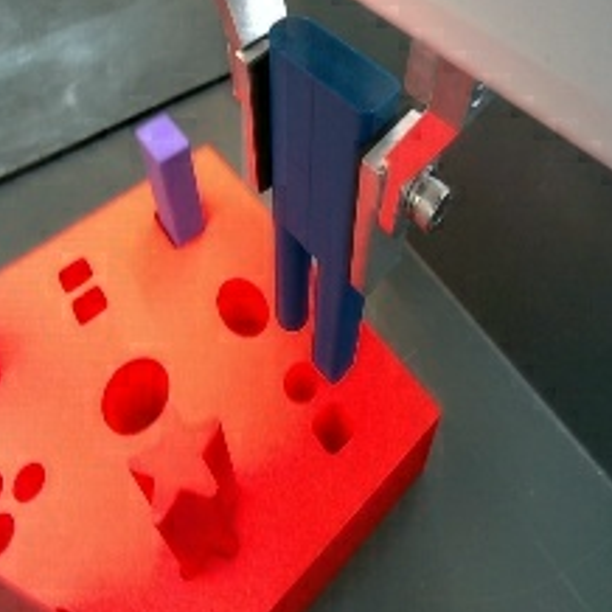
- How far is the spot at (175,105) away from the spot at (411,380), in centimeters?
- 34.6 centimeters
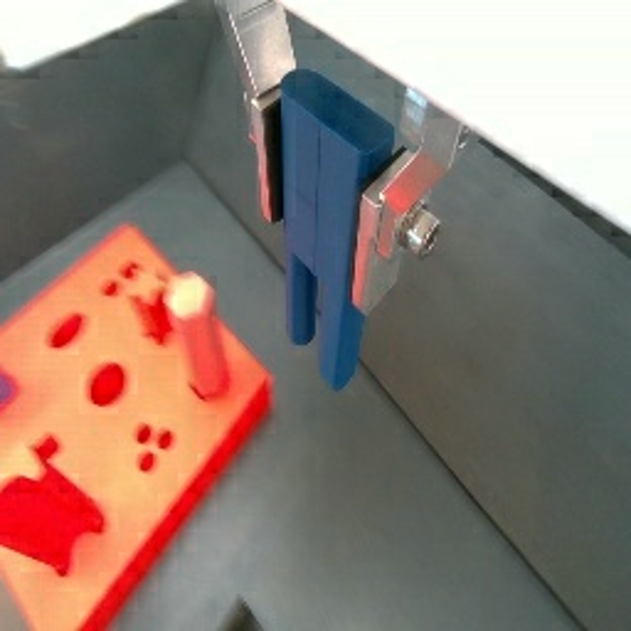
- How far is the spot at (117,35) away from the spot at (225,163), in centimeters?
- 16.6 centimeters
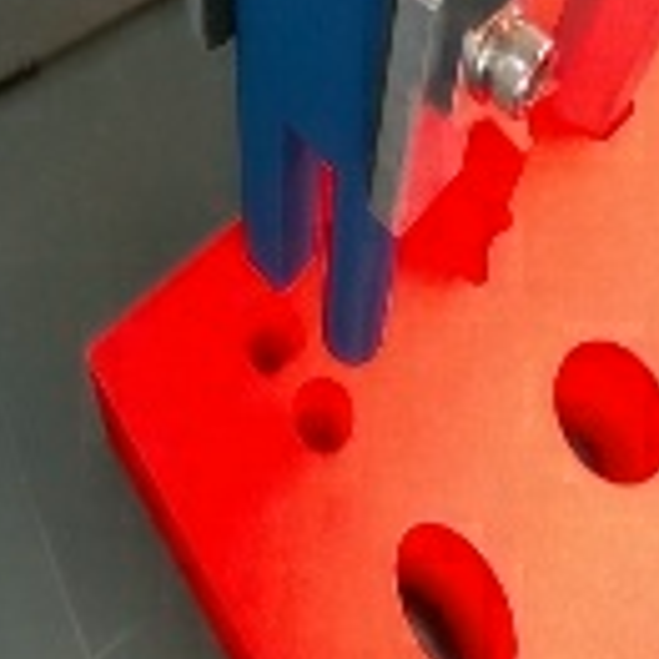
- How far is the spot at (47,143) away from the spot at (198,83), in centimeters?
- 6.7 centimeters
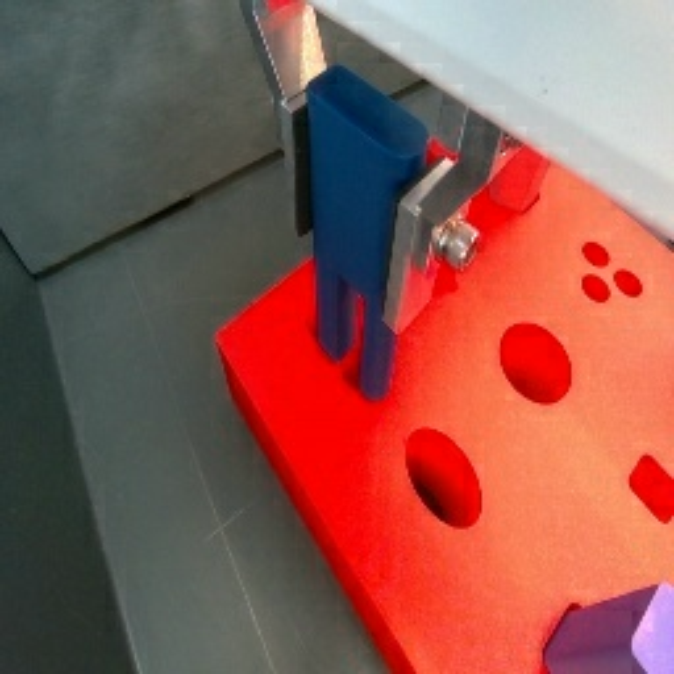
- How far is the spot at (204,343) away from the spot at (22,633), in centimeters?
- 14.1 centimeters
